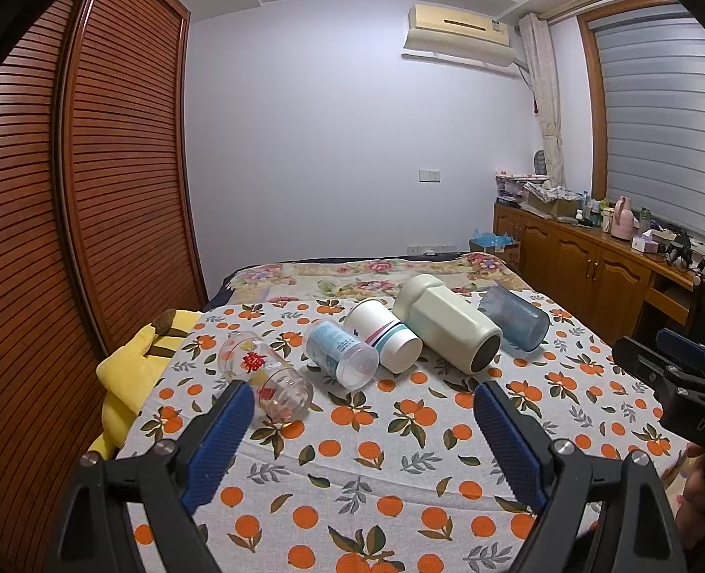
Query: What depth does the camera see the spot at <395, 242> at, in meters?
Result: 2.37 m.
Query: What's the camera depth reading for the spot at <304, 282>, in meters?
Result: 1.33 m.
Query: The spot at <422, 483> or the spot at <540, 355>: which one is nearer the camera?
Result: The spot at <422, 483>.
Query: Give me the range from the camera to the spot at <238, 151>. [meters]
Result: 1.98 m.
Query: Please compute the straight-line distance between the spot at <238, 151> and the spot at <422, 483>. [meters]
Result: 2.31 m.
